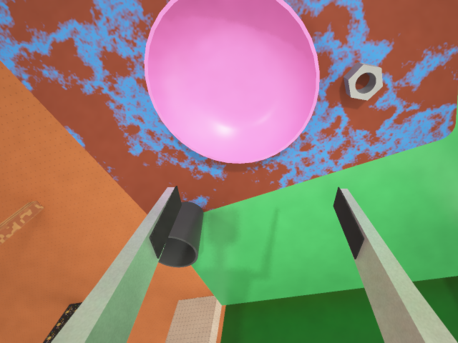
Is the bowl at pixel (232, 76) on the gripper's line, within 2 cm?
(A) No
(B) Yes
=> A
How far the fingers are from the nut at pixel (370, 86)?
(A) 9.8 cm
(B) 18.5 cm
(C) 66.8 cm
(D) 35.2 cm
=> B
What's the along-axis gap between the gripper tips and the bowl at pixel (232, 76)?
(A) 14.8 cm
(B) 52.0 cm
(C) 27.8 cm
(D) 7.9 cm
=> A
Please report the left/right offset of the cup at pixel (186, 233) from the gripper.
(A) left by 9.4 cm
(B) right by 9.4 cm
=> A
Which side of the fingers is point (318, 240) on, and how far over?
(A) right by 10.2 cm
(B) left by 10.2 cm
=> A
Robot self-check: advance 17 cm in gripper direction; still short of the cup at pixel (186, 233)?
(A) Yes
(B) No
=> B
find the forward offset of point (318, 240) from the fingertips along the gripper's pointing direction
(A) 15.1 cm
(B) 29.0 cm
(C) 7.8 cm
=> A
